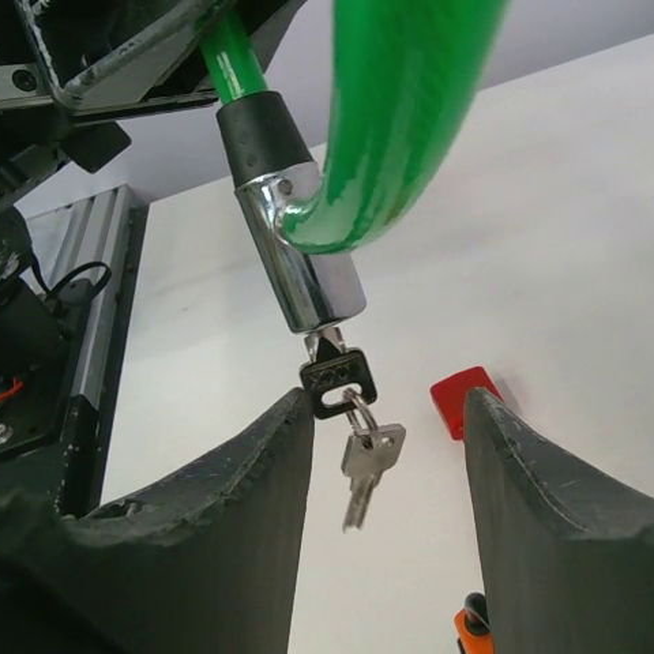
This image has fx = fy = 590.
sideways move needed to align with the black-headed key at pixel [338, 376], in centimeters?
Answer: 1.2 centimeters to the left, more or less.
